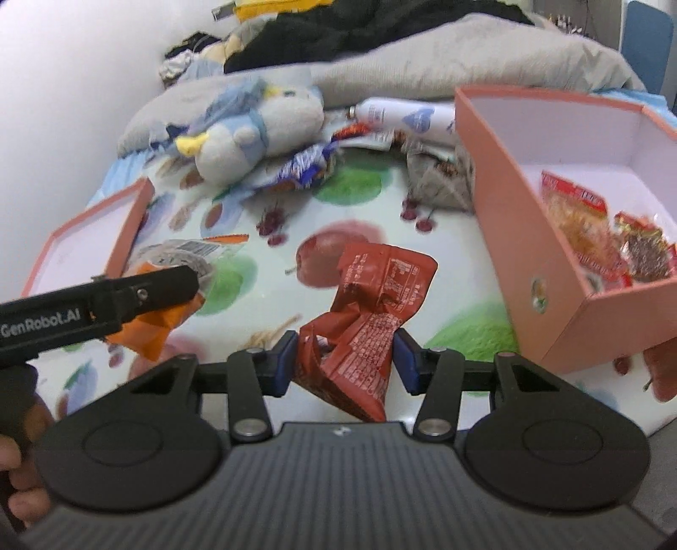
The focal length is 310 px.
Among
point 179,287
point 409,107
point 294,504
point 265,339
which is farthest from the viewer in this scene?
point 409,107

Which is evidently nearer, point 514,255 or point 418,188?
point 514,255

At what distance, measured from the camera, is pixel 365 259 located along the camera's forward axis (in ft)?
0.52

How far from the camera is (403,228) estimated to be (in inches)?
13.62

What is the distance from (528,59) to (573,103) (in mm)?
270

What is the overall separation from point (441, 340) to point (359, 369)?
153 millimetres

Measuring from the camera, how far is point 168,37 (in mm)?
1375

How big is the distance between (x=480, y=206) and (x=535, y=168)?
0.16 meters

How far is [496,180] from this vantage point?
24.4 cm

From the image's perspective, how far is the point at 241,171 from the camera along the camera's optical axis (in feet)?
1.47

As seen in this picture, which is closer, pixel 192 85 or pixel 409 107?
pixel 409 107

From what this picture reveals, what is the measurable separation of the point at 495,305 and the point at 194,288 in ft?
0.80

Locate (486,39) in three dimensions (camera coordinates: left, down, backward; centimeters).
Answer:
(-34.3, -53.6, -55.4)

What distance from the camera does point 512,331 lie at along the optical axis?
9.38 inches

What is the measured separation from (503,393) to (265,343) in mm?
240

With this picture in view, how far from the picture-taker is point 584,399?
53 mm

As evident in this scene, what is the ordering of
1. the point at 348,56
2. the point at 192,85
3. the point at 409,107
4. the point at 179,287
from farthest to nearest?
the point at 192,85
the point at 348,56
the point at 409,107
the point at 179,287

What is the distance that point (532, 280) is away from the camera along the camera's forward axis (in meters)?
0.19

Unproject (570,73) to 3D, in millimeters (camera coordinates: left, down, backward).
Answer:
(-511, -426, -468)

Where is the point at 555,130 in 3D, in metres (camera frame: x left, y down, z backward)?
(-0.292, -0.183, -0.331)

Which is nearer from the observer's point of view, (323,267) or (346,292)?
(346,292)

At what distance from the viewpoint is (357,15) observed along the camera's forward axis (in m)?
0.66

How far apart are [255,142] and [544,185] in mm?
404
